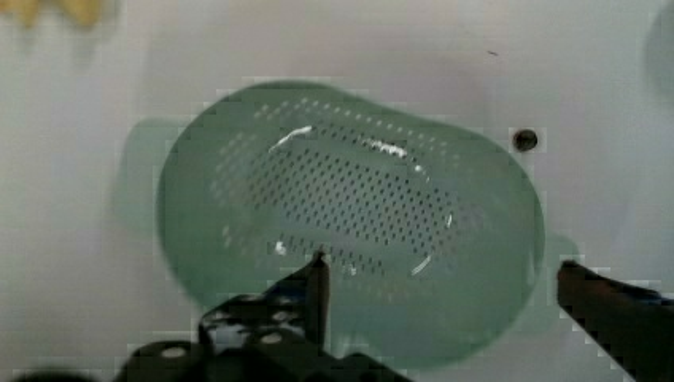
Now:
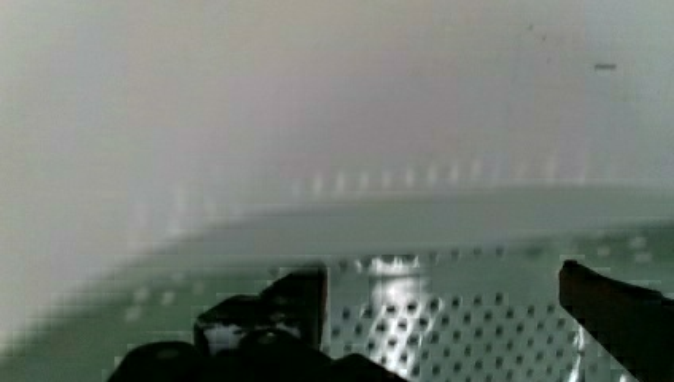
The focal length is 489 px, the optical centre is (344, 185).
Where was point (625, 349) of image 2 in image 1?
on the gripper
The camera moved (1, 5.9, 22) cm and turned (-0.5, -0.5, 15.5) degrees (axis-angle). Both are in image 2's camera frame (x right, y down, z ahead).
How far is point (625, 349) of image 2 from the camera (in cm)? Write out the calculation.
Match in image 1: it moves with the camera, so can't triangulate
Depth ≈ 13.0 cm
